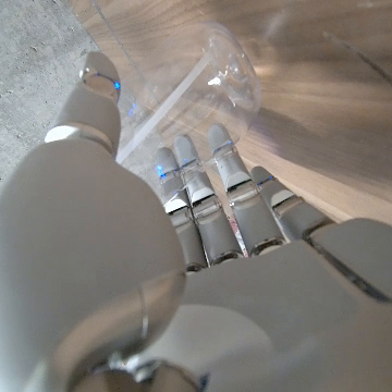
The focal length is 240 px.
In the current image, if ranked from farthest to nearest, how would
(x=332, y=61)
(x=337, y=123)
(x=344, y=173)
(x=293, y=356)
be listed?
1. (x=344, y=173)
2. (x=337, y=123)
3. (x=332, y=61)
4. (x=293, y=356)

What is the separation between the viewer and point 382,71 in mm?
98

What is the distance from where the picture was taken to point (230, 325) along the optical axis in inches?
2.18

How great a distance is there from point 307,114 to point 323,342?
0.123m

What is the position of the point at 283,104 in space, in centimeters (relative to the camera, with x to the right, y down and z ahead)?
(5.4, -5.3, 15.7)

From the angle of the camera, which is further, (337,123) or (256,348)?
(337,123)

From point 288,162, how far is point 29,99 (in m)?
0.578

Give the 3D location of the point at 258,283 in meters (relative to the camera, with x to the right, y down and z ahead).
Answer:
(0.016, 0.021, 0.063)

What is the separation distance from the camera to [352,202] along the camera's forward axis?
16.9 cm

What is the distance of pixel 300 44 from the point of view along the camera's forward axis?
0.118 metres

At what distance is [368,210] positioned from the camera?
162 millimetres

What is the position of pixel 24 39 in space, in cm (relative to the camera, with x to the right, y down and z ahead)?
(-35.5, -29.6, 47.9)

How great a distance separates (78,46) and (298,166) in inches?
21.97

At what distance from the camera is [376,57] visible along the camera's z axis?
3.78 inches

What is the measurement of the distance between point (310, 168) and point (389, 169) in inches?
2.25

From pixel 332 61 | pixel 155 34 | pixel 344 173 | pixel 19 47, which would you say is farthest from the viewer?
pixel 19 47

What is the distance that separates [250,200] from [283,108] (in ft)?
0.250

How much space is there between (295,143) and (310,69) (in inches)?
2.30

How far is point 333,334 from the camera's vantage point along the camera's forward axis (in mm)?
54

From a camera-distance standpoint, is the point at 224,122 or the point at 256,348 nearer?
the point at 256,348

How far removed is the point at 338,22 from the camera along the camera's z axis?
98 mm

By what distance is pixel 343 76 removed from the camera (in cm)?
11.2

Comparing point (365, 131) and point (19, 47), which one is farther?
point (19, 47)
